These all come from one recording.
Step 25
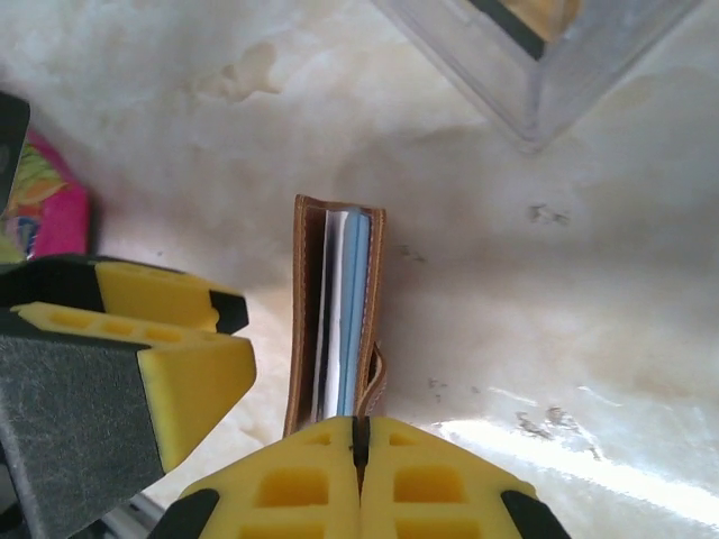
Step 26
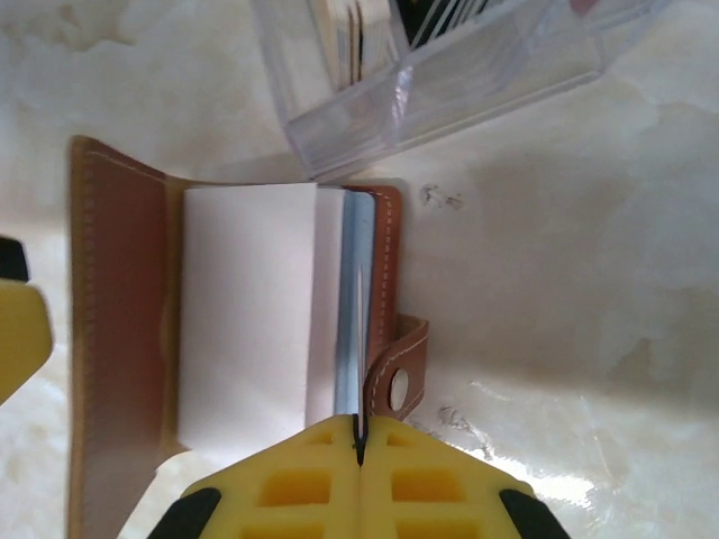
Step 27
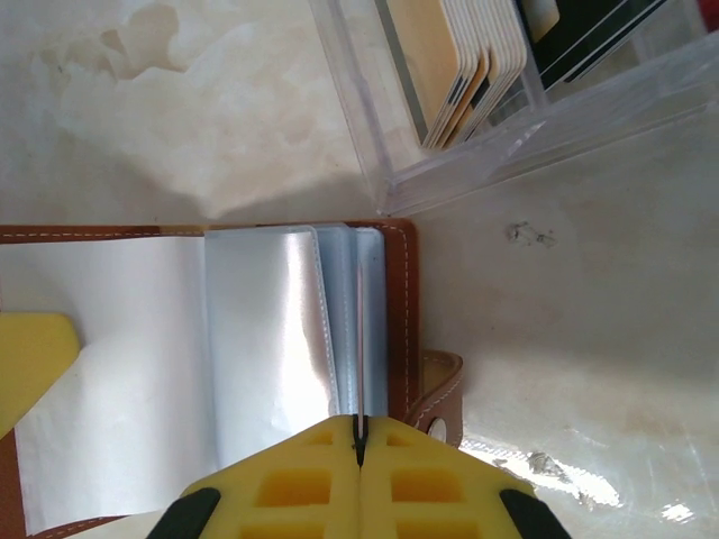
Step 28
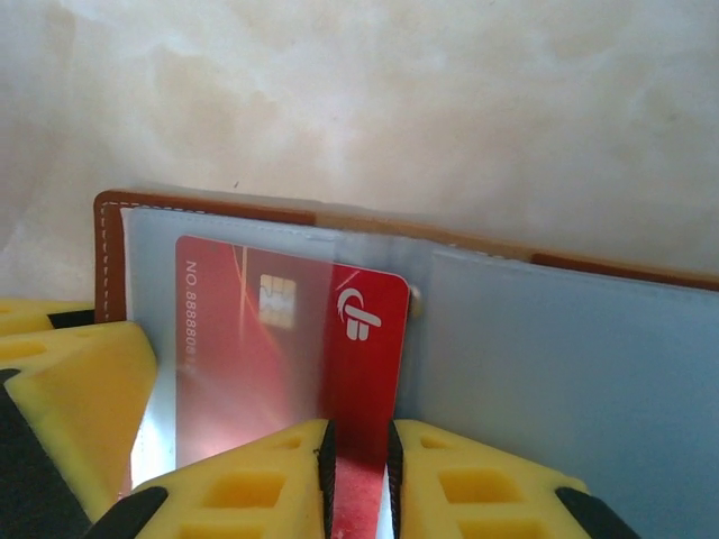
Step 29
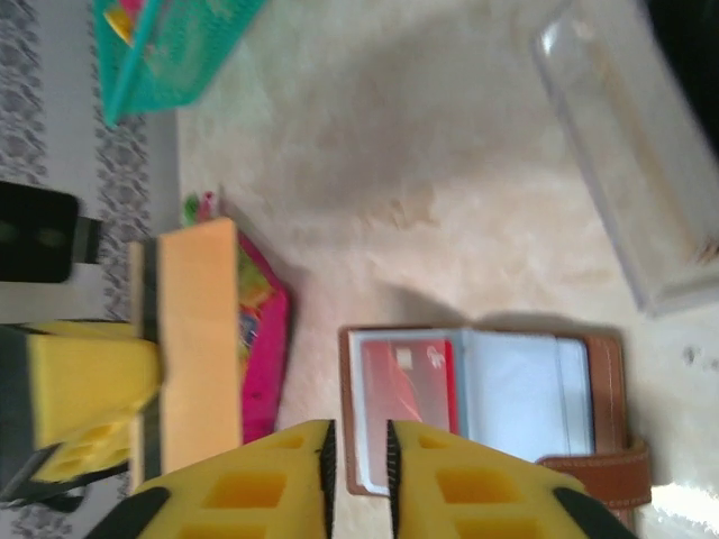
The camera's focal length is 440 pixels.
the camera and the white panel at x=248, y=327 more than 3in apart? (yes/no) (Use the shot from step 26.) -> Yes.
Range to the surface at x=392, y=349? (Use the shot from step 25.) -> About 7.5in.
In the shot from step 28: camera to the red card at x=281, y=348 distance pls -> It's 3.8in away.
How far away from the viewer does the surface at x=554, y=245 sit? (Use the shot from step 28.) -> It's about 3.1in away.
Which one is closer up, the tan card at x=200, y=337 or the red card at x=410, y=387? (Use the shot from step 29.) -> Should be the tan card.
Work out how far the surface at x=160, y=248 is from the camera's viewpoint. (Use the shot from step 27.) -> The depth is 5.6in.
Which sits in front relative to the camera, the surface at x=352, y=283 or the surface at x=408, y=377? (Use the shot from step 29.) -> The surface at x=408, y=377, I think.
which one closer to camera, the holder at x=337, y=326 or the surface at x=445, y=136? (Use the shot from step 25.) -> The holder at x=337, y=326 is in front.
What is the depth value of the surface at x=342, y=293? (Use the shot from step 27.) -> Roughly 5.1in.
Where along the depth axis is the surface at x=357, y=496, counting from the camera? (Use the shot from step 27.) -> 2.4in from the camera.
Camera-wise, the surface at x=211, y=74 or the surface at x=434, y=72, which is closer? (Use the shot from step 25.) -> Closer: the surface at x=434, y=72
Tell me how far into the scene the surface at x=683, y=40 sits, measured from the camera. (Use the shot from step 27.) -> Approximately 4.5in.
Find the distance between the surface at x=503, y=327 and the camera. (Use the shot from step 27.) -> It's roughly 5.3in from the lens.
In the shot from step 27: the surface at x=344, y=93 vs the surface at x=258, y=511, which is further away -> It would be the surface at x=344, y=93.
